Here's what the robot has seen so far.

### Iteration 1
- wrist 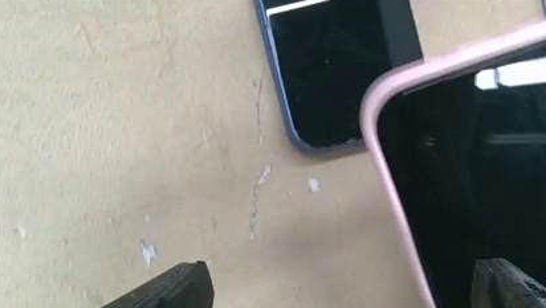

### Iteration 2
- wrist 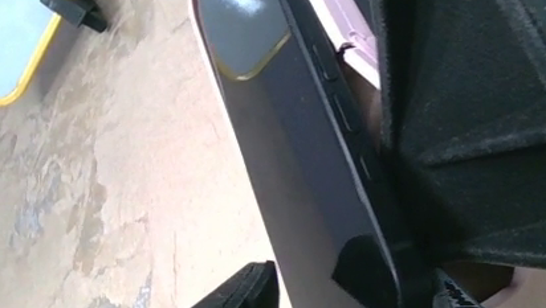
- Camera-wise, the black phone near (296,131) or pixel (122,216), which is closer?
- The black phone near (296,131)
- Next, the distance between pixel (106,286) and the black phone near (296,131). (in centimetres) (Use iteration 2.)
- About 25.2 cm
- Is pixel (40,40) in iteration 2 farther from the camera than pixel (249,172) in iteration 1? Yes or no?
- Yes
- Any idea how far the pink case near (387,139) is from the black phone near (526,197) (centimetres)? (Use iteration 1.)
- About 4.2 cm
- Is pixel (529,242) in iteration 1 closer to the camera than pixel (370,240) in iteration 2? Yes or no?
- No
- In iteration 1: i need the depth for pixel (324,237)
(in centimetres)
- About 24.1 cm
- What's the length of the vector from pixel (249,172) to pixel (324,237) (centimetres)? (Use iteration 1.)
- About 4.2 cm
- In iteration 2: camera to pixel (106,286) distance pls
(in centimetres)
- About 35.8 cm
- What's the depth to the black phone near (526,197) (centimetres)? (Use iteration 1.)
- About 14.8 cm
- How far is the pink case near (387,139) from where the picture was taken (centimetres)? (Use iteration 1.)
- About 15.0 cm
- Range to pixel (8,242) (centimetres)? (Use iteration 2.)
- About 45.7 cm
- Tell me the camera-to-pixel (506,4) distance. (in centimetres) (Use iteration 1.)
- About 28.1 cm
